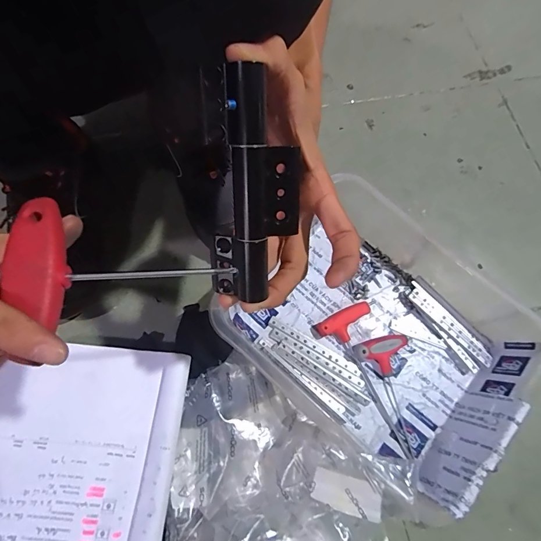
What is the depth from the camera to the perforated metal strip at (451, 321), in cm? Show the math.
Opposite edges: (411, 284), (492, 360)
Real size parallel to the image plane ≈ 15.4 cm
Size in pixels = √((492 - 411)² + (360 - 284)²) = 111 px
Focal length ≈ 360 px
Distance from the camera = focal length · real size / size in pixels = 360 · 15.4 / 111 = 49.9 cm
